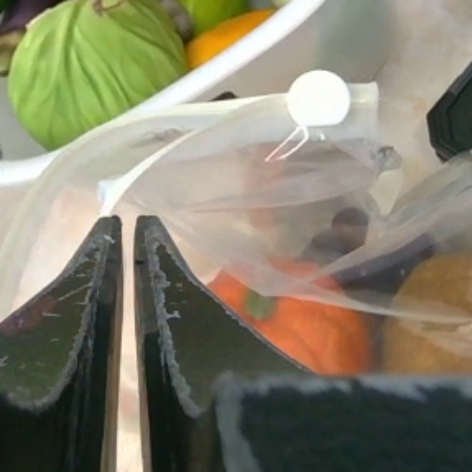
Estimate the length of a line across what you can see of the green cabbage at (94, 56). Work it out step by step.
Physical span ≈ 9.4 cm
Opposite edges: (11, 102), (167, 17)
Span in the image = sqrt((167 - 11)^2 + (102 - 17)^2) = 178 px
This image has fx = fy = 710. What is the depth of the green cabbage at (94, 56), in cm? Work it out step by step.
Depth = focal length * physical span / span in the image = 710 * 9.4 / 178 = 37.5 cm
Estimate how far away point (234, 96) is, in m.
0.33
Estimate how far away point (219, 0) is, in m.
0.43
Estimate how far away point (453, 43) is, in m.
0.41
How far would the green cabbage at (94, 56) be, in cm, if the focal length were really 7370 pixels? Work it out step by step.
Depth = focal length * physical span / span in the image = 7370 * 9.4 / 178 = 389.2 cm
